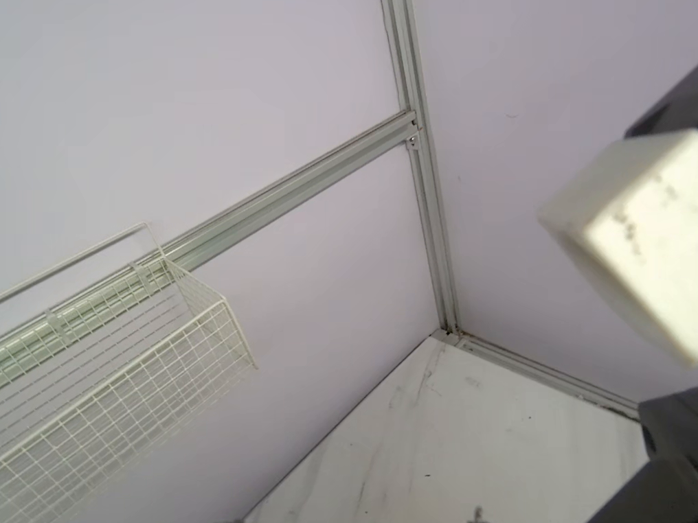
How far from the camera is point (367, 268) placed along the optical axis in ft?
2.511

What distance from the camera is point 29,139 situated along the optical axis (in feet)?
1.419

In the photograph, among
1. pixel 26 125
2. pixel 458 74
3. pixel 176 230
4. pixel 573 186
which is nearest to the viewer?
pixel 573 186

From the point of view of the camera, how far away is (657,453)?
12.3 cm

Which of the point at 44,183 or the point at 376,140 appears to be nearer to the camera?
the point at 44,183

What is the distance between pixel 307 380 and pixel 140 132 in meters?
0.412

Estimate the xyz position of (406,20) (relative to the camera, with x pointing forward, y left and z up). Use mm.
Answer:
(684, -83, 323)

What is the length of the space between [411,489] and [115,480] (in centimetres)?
38.6

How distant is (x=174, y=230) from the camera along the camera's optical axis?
0.536m

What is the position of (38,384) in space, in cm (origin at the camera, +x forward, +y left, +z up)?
(46.4, 30.9, -11.5)

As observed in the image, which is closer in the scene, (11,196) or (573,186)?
(573,186)

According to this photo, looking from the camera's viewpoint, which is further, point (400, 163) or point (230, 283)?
point (400, 163)

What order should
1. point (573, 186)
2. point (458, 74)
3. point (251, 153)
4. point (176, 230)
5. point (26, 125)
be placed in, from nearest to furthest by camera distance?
point (573, 186) → point (26, 125) → point (176, 230) → point (251, 153) → point (458, 74)

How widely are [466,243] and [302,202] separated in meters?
0.328

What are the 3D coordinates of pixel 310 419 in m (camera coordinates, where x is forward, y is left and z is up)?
(0.752, 0.062, -0.244)

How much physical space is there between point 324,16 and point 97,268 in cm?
40.1

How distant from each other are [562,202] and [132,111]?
19.48 inches

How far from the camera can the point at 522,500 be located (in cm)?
58.8

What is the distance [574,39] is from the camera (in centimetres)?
54.2

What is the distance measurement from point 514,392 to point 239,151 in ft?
1.777

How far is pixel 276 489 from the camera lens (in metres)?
0.700

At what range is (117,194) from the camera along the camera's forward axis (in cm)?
49.0

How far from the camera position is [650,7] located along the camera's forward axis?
0.477 meters
